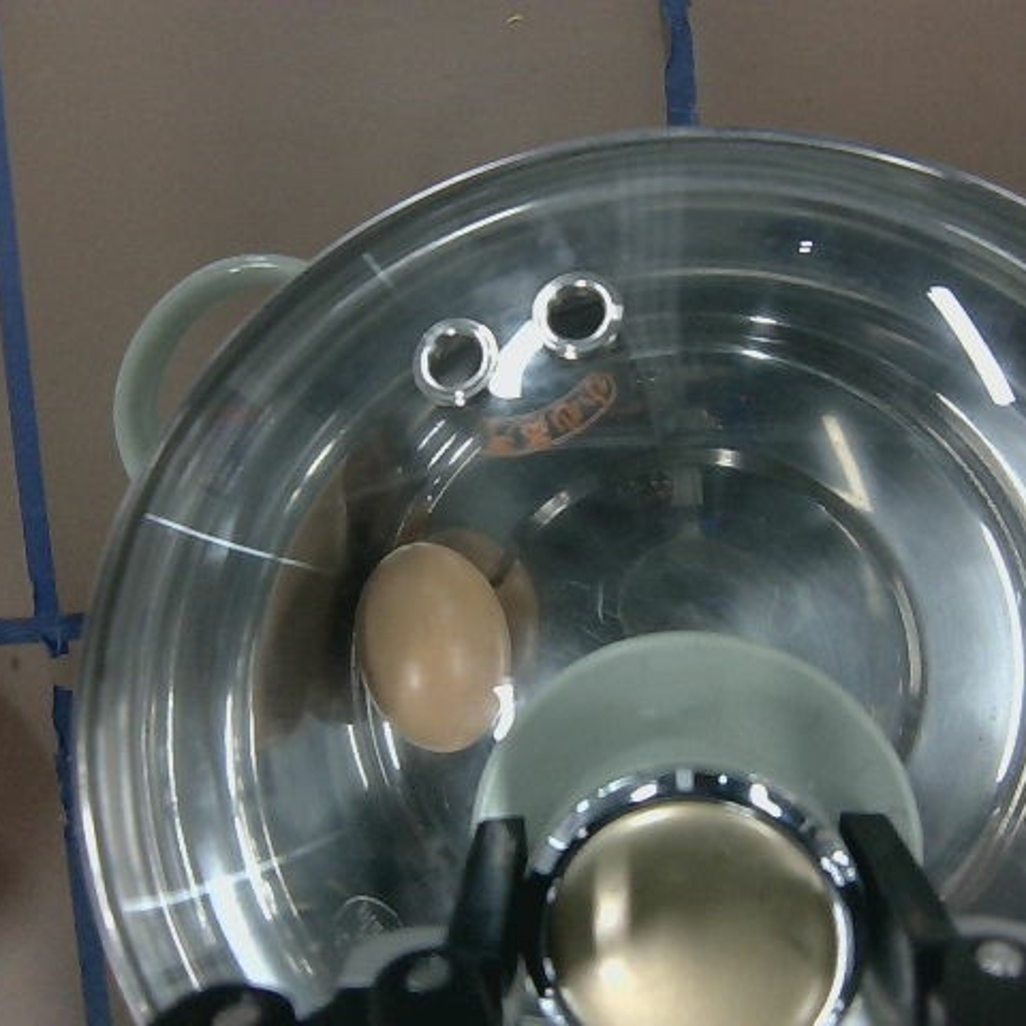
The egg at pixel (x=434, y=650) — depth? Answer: Somewhere near 10.3 inches.
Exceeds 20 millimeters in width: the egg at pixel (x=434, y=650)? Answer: Yes
